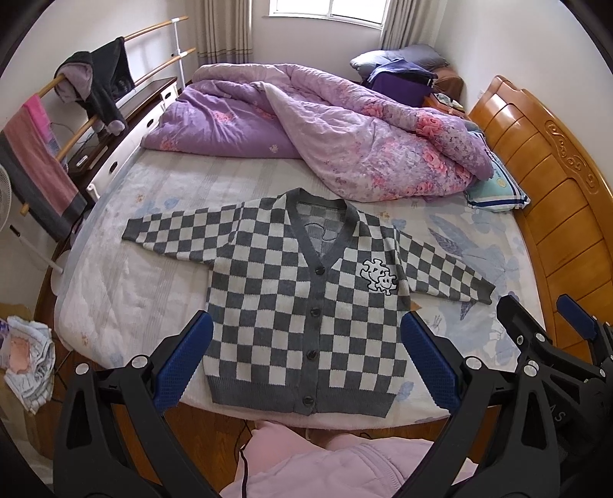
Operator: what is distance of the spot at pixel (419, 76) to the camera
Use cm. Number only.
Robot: 150
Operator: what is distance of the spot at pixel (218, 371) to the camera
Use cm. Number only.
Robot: 50
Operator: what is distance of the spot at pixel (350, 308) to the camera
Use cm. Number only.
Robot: 63
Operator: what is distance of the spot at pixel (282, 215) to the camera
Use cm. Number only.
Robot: 75
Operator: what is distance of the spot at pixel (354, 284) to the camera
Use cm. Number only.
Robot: 66
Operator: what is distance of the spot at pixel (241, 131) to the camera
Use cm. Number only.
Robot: 86
